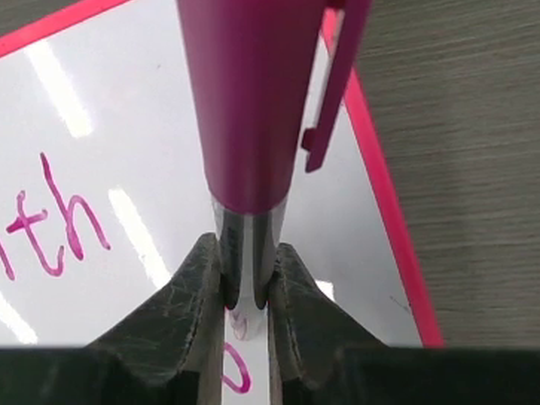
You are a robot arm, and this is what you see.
The straight-line distance between the magenta marker at pixel [256, 21] and the point at [115, 158] is 15.1 centimeters.
The z-distance from the camera to the magenta marker at pixel [256, 21] is 4.2 centimeters.
By my estimate, the point at [128, 280] is 19.5 centimeters from the camera.
The estimated depth of the point at [302, 297] from the camera is 10.3 centimeters.
The z-distance from the camera to the point at [42, 286] is 20.4 centimeters.
From the viewpoint of this photo, the point at [69, 314] is 20.4 centimeters away.
A string stretched from the point at [42, 286] to the point at [128, 280] would measure 3.4 centimeters.
The point at [115, 158] appears at a camera distance of 18.5 centimeters.
